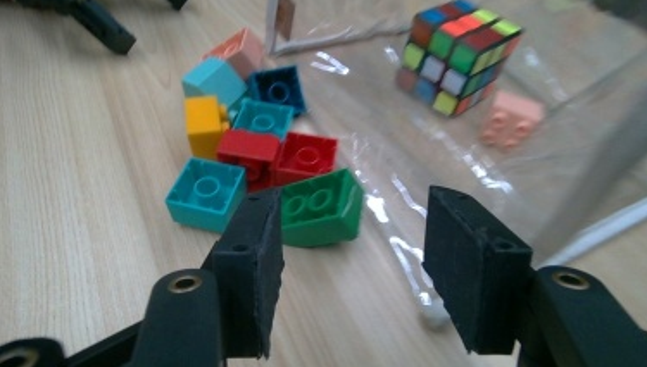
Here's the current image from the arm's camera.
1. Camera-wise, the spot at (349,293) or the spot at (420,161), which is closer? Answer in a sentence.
Comparing the spot at (349,293) with the spot at (420,161), the nearer to the camera is the spot at (349,293).
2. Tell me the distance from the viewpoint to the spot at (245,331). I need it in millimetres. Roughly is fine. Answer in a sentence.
In camera coordinates, the spot at (245,331) has a depth of 75 mm.
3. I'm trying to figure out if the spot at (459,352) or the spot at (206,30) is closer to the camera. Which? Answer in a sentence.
Between the spot at (459,352) and the spot at (206,30), the one more in the foreground is the spot at (459,352).
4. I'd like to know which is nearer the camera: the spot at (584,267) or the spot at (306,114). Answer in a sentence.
In this photo, of the spot at (584,267) and the spot at (306,114), the one closer to the camera is the spot at (584,267).
